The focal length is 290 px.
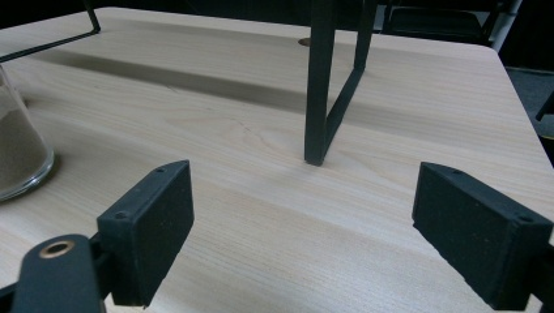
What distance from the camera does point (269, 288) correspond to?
3.48 inches

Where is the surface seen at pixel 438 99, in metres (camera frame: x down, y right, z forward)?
(-0.038, 0.109, 0.190)

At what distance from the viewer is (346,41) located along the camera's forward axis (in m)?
0.299

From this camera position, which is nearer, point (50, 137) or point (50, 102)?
point (50, 137)

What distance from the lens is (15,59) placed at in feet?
0.861

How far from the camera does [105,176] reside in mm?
131

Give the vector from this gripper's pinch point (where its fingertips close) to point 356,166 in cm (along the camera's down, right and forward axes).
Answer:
(-0.2, 2.9, 2.3)

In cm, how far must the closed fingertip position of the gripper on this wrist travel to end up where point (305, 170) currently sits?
2.1

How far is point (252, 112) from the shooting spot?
0.177 meters

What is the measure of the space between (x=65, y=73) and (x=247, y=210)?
220 mm

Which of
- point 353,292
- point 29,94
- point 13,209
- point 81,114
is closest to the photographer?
point 353,292

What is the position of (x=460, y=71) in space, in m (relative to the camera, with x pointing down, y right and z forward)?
(-0.070, 0.150, 0.230)

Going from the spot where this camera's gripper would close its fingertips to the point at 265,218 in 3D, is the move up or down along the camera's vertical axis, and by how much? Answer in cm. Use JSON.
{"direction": "down", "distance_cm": 1.8}

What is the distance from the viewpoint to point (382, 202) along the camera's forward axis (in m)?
0.116

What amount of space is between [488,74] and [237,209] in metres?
0.230

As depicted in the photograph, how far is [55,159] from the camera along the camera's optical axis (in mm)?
141

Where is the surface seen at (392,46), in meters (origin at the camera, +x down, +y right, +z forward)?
(-0.111, 0.117, 0.284)

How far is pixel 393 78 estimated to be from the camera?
0.219 meters

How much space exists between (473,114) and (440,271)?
0.124 metres

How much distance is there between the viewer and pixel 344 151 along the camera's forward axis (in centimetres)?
14.5

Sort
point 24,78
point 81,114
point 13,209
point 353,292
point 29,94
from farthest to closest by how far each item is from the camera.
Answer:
point 24,78 > point 29,94 > point 81,114 > point 13,209 > point 353,292

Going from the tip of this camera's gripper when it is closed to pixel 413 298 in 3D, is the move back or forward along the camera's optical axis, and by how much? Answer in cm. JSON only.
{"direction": "back", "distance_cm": 2.7}

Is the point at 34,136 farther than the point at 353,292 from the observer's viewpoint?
Yes

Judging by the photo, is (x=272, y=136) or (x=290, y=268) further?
(x=272, y=136)

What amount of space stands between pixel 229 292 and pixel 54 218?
79 mm

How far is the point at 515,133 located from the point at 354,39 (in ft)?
0.624

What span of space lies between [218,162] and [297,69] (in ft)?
0.427
